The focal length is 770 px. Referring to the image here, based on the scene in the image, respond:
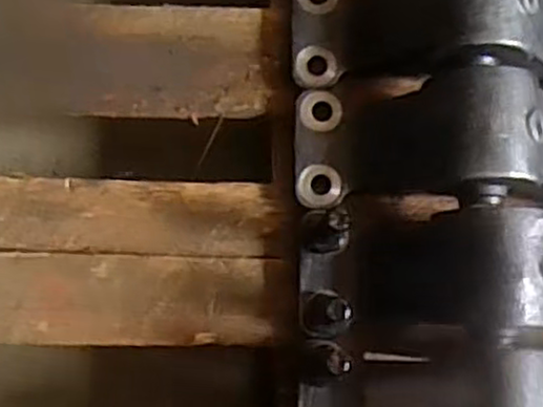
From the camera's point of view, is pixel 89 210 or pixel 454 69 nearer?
pixel 454 69

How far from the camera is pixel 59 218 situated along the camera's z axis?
0.53 meters

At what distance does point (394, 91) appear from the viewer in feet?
1.79

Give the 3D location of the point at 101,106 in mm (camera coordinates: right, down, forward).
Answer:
(-118, -67, 529)

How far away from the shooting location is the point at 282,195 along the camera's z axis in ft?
1.77

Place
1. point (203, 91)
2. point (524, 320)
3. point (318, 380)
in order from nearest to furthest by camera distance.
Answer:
point (524, 320) < point (318, 380) < point (203, 91)

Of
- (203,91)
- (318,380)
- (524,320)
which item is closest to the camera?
(524,320)

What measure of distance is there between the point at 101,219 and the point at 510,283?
0.876 ft

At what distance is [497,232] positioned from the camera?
45.8 cm

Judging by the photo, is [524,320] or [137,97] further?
[137,97]

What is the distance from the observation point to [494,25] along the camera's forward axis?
0.47 m

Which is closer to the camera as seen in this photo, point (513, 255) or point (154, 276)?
point (513, 255)

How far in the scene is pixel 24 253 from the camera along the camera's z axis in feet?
1.75

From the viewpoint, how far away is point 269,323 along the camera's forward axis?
52.8 cm

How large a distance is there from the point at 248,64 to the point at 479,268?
0.21m

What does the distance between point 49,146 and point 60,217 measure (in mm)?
142

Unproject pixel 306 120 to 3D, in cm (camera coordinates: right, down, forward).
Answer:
(2.3, -5.6, 52.4)

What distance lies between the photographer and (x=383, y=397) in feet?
1.59

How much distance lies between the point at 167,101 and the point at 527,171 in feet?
0.80

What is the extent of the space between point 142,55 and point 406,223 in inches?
8.58

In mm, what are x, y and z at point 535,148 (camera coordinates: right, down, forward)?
(156, -33, 470)

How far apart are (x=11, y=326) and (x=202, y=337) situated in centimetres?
13.1

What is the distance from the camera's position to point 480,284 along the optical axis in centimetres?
45.8
